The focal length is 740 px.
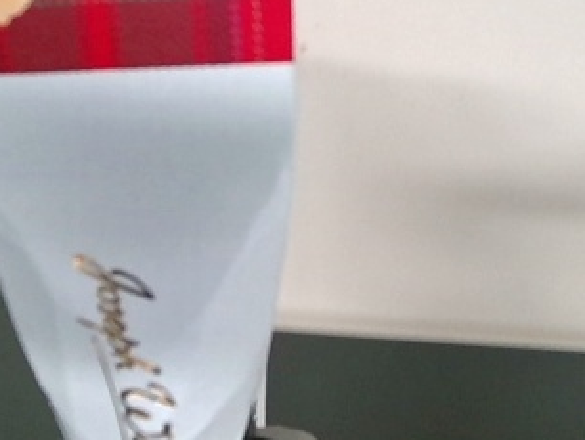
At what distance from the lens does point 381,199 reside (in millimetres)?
369

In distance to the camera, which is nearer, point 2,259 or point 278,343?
point 2,259

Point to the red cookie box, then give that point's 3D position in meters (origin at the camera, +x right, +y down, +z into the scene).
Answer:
[121,238], at (-0.019, 0.002, 0.080)

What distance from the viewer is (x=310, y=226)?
36.9 centimetres

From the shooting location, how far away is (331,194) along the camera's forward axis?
1.201ft

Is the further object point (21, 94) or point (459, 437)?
point (459, 437)

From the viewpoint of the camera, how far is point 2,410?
15.32 inches

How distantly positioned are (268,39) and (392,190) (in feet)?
0.967

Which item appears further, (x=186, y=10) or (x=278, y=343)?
(x=278, y=343)

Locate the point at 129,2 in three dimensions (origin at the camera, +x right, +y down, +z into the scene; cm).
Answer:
(-1.6, -2.2, 7.2)

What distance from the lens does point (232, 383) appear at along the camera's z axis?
9.3cm

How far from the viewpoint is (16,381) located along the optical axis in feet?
1.264

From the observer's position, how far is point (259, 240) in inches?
3.42

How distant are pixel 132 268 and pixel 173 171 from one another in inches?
0.47

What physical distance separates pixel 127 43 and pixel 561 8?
0.323 meters

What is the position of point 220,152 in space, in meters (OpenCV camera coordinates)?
(-0.008, -0.007, 0.080)

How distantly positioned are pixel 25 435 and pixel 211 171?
1.183 feet

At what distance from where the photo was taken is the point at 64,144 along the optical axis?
7.6 cm
